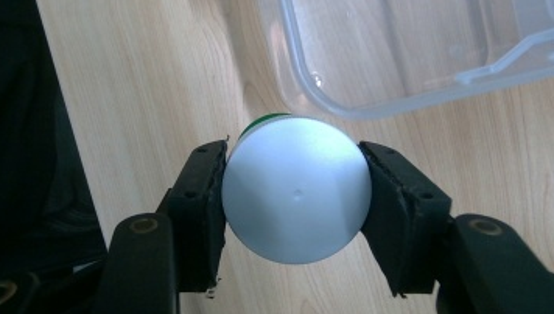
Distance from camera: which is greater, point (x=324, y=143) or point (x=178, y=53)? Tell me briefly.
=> Looks like point (x=178, y=53).
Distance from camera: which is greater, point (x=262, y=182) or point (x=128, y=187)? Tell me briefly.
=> Looks like point (x=128, y=187).
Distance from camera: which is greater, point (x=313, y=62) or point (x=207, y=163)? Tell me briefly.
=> Looks like point (x=313, y=62).
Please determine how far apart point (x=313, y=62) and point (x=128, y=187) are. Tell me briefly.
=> Estimated: 169 millimeters.
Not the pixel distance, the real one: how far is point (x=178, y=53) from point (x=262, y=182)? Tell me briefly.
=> I get 195 millimeters.
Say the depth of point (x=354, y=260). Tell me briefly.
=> Looks like 273 millimeters.
